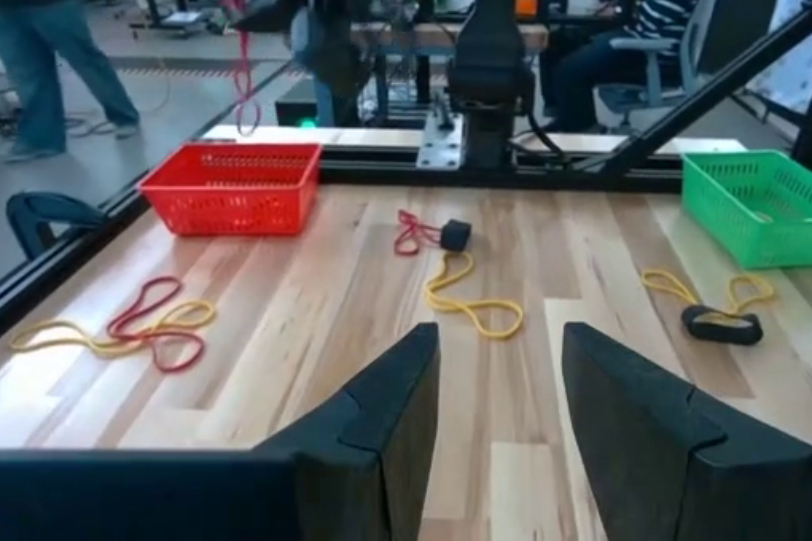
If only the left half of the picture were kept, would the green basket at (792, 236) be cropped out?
Yes

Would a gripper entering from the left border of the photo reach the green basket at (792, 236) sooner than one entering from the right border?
No

